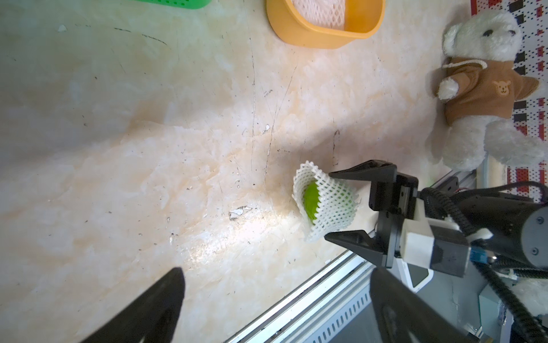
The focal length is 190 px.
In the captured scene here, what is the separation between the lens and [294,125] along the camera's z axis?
295mm

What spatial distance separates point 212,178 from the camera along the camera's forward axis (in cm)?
25.0

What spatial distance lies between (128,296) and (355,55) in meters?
0.46

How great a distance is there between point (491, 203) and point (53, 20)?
483mm

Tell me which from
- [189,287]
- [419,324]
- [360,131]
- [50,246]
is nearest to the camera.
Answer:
[419,324]

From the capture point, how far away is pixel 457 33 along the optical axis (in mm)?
425

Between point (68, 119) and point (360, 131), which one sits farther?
point (360, 131)

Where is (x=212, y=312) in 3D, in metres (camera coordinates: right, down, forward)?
(-0.089, 0.183, 0.263)

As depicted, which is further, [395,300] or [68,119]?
[68,119]

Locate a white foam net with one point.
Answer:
(328,201)

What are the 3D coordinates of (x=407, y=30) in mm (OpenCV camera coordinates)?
(261, -261, 384)

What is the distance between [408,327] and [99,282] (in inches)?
11.20

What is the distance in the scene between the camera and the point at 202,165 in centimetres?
24.4

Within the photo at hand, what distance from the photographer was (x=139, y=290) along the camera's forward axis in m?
0.23

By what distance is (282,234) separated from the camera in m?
0.30

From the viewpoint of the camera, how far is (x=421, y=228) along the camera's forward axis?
180 millimetres

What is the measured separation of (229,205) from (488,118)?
549 millimetres

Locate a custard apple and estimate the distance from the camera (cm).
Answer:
[311, 201], 25.1 cm

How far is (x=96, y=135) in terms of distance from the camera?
199mm
